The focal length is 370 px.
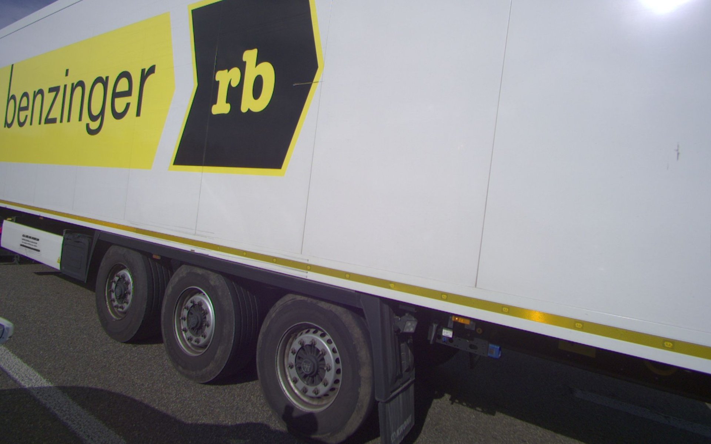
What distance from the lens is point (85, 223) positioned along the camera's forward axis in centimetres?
433

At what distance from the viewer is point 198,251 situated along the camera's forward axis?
3389 mm

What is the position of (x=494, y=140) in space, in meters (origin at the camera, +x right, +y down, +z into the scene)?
(0.73, -0.47, 1.95)

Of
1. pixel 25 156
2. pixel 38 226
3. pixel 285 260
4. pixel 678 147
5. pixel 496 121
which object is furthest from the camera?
pixel 38 226

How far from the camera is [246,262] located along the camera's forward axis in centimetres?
314

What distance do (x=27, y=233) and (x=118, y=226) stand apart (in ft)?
8.37

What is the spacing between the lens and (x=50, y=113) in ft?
15.9

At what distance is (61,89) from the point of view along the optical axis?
464 cm

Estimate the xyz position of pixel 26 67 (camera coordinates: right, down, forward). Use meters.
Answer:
(-4.86, -2.33, 5.37)

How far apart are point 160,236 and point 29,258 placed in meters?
3.27

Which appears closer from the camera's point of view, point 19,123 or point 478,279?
point 478,279

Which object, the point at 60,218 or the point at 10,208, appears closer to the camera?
the point at 60,218

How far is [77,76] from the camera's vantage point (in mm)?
4517

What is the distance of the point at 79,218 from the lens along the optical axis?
4363 millimetres

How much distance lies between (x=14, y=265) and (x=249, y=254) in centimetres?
708

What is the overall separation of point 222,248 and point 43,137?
154 inches

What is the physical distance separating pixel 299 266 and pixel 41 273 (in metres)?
6.60

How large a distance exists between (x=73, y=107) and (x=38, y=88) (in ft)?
3.61

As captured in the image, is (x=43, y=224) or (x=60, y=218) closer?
(x=60, y=218)

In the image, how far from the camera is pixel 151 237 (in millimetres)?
3483

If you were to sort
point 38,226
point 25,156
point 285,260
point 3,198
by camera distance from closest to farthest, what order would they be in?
point 285,260 → point 25,156 → point 3,198 → point 38,226

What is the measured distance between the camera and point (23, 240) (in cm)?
538

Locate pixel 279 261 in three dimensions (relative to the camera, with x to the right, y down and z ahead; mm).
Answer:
(-671, 244, 3132)
